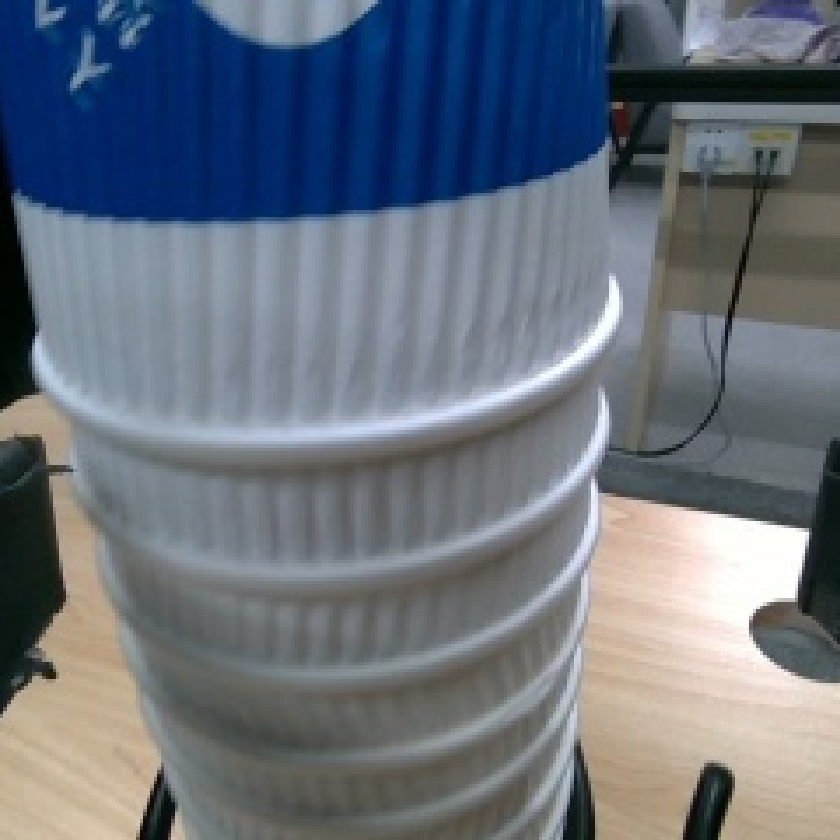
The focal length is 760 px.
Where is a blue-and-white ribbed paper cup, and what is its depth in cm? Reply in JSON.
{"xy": [309, 166], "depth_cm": 6.6}
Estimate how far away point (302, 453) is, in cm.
7.6
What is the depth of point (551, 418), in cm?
8.6
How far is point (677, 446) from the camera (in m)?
1.64
